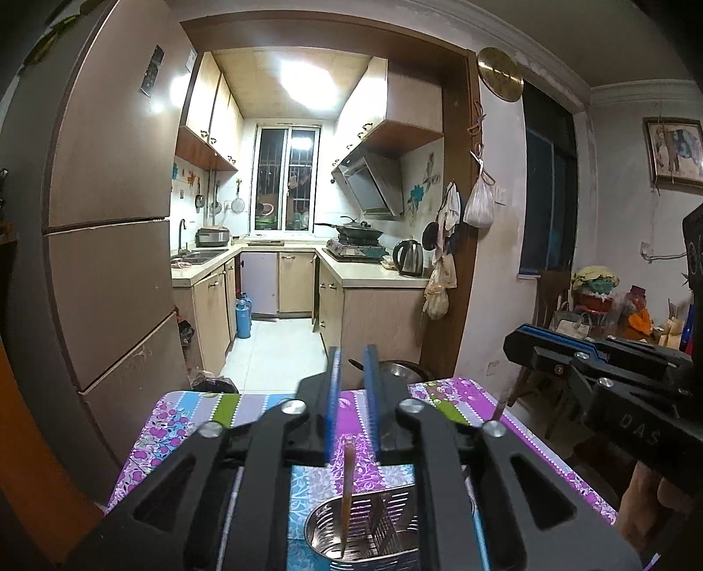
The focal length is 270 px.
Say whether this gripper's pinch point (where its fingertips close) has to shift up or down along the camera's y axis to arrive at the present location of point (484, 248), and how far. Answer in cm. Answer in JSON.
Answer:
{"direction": "up", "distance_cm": 24.4}

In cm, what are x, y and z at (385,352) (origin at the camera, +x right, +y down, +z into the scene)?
(19.2, 36.1, 156.6)

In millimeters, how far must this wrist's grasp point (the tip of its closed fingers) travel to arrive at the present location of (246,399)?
495

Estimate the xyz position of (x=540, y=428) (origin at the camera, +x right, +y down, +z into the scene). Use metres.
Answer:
(1.183, 0.862, 1.228)

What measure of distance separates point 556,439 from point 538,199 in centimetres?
148.8

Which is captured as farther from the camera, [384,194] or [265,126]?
[265,126]

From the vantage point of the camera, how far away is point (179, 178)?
74.47 inches

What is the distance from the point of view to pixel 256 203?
2979mm

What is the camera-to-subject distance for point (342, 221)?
2.382 metres

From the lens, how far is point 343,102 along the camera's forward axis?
88.89 inches

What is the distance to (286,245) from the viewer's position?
2.787 metres

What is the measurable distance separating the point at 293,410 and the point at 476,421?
1.784 feet

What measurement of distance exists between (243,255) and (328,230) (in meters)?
1.033

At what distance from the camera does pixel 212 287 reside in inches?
60.41

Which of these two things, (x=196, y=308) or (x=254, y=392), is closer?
(x=196, y=308)

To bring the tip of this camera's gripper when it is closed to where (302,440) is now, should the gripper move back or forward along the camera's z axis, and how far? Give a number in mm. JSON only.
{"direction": "back", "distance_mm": 63}

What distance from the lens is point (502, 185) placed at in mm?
1148

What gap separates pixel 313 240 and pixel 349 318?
1742mm

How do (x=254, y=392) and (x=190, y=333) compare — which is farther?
(x=254, y=392)

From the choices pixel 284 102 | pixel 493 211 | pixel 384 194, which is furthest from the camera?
pixel 284 102

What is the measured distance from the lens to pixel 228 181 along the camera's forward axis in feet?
8.892

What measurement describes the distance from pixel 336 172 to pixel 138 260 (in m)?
2.535

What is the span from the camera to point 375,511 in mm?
212

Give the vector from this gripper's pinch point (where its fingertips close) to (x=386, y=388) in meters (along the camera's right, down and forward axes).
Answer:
(0.012, -0.001, -0.043)

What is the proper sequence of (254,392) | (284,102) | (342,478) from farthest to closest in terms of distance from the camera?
1. (284,102)
2. (254,392)
3. (342,478)

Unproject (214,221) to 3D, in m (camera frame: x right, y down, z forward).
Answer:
(-1.599, -0.808, 2.756)

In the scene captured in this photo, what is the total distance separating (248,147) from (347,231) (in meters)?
1.848
